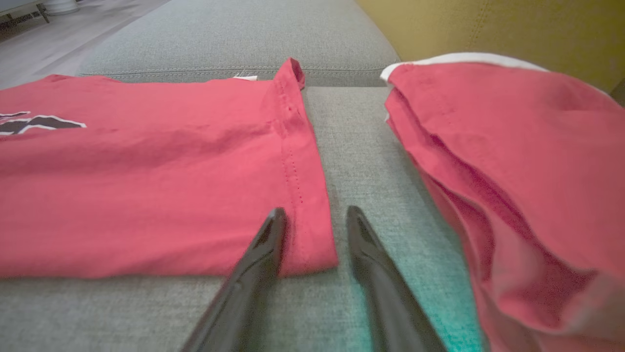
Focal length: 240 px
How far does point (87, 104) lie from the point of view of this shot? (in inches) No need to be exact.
7 inches

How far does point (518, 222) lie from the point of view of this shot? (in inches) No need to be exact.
3 inches

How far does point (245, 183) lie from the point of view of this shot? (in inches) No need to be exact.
5 inches

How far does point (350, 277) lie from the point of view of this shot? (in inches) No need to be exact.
4 inches

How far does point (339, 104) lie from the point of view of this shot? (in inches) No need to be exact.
7 inches

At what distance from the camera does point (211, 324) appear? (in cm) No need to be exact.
6 centimeters

